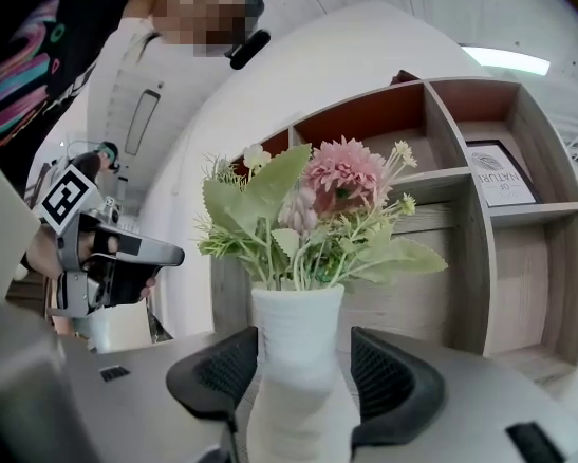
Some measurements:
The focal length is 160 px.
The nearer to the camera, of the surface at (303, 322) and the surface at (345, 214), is the surface at (303, 322).
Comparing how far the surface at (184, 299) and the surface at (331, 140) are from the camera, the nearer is the surface at (331, 140).
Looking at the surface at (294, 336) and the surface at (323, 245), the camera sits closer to the surface at (294, 336).
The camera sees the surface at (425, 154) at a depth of twenty-nine centimetres.
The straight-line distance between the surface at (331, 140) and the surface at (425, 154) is twenty-four centimetres.
